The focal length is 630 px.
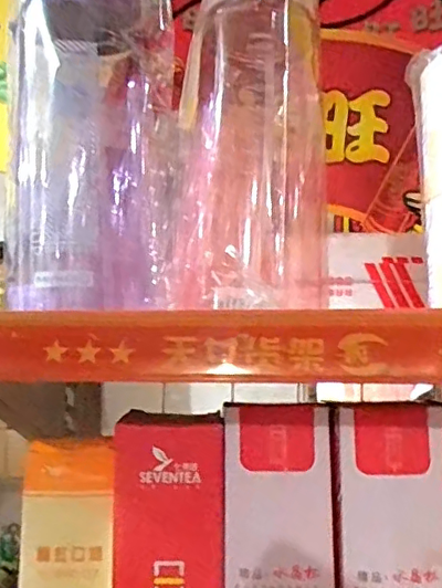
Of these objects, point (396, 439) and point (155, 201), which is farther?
point (155, 201)

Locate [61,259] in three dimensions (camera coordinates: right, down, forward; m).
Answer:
(-0.107, -0.023, 0.420)

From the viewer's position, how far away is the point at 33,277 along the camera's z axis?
1.345ft

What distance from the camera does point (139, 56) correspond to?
0.466 metres

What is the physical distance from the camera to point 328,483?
401 millimetres

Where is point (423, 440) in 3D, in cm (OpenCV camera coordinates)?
(12.8, 9.3, 39.9)

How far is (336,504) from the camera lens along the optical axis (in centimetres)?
39.8

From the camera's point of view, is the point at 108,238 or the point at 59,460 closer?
the point at 59,460

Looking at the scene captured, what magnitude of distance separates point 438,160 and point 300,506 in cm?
23.2

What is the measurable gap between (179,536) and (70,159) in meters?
0.257

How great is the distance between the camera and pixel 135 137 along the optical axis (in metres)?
0.491

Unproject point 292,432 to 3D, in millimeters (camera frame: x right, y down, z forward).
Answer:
(46, 90, 408)

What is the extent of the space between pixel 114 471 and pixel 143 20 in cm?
33.1

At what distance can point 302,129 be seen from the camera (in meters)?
0.483

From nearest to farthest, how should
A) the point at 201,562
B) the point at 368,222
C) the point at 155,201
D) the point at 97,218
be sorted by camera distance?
the point at 201,562 → the point at 97,218 → the point at 155,201 → the point at 368,222

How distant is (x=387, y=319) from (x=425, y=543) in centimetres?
16.0

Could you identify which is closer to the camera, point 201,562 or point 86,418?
point 201,562

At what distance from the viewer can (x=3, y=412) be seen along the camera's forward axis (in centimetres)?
51.5

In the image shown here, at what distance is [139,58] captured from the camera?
467mm

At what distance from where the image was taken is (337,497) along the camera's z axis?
1.310ft

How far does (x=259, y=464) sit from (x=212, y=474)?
0.100 feet

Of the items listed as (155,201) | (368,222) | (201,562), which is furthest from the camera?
(368,222)
